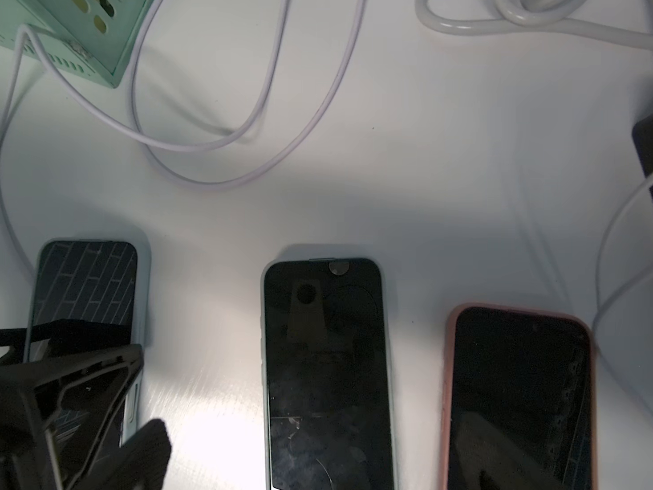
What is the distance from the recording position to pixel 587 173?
0.20 m

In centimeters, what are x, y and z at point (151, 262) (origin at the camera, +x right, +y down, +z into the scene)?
(-12.2, 1.1, 19.8)

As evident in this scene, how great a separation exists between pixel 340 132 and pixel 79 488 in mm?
201

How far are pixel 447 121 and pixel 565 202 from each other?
0.278ft

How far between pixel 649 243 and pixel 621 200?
27 mm

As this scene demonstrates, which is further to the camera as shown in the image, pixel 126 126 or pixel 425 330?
pixel 126 126

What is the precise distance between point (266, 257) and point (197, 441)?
117 millimetres

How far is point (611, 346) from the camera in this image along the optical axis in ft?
0.60

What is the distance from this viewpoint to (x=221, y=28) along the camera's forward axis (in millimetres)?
222

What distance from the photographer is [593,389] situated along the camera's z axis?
0.17m

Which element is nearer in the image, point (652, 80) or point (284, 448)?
point (284, 448)

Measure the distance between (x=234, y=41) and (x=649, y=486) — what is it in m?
0.36

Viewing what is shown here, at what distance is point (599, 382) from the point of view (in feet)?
0.59

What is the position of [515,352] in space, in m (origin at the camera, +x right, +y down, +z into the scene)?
(0.106, 0.057, 0.177)

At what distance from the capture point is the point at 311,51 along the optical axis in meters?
0.22

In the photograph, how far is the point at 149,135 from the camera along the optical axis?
21.1cm

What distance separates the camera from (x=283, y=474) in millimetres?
169

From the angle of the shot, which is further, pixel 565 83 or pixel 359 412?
pixel 565 83

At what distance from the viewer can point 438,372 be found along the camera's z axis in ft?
0.60

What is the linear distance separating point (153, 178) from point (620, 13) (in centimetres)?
32.6

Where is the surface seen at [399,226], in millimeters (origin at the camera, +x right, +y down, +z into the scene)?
(46, -11, 198)
